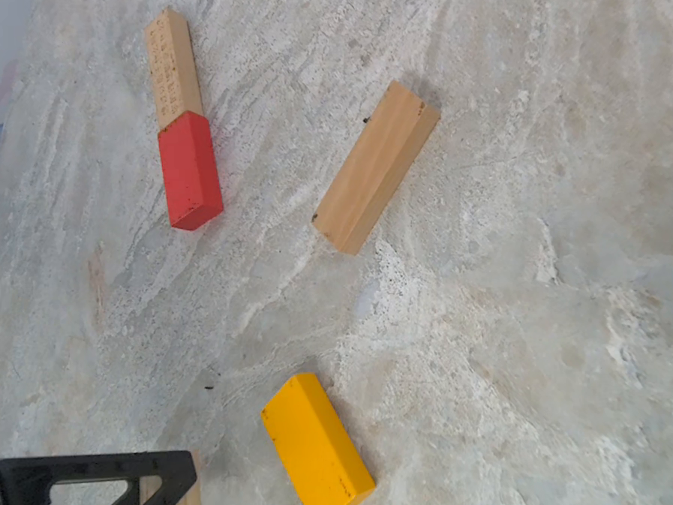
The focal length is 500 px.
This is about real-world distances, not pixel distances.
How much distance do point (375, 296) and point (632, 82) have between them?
0.468 feet

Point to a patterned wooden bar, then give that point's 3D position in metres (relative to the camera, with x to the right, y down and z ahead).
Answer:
(170,65), at (-0.098, -0.109, 0.347)

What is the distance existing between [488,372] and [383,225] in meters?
0.08

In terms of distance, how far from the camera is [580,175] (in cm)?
18.8

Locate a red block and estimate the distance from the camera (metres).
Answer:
(189, 179), 0.320 metres

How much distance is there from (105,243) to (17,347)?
12.4 centimetres

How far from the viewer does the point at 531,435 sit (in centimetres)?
18.8

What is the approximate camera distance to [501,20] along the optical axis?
22.0cm

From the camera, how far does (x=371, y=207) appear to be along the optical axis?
241 millimetres

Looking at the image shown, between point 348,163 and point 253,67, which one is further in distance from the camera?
point 253,67

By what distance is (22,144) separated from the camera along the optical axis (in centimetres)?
49.5

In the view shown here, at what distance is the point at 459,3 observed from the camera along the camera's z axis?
0.24 m

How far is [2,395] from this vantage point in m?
0.46

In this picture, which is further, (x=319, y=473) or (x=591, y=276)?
(x=319, y=473)

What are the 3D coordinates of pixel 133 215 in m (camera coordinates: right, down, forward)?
(-0.130, -0.023, 0.378)

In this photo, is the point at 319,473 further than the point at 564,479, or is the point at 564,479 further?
the point at 319,473

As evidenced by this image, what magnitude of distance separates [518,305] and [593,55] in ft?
0.33

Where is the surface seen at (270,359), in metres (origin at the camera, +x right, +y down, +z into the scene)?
(-0.032, 0.053, 0.282)

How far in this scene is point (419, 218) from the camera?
0.769ft
